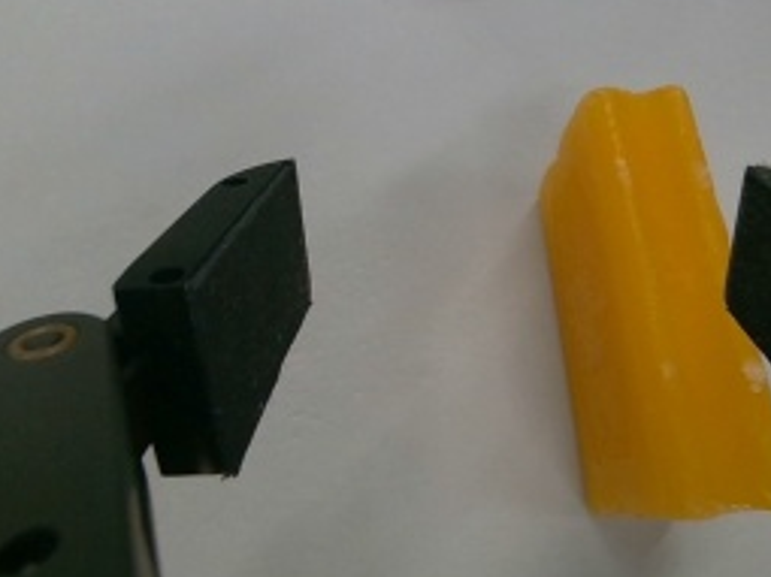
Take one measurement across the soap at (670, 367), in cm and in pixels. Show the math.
Actual span ≈ 10.6 cm
Edges: (627, 91), (694, 518)
Span in the image = √((694 - 627)² + (518 - 91)²) = 432 px
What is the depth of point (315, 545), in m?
0.178
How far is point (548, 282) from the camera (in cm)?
22.1
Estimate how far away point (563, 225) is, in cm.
20.3
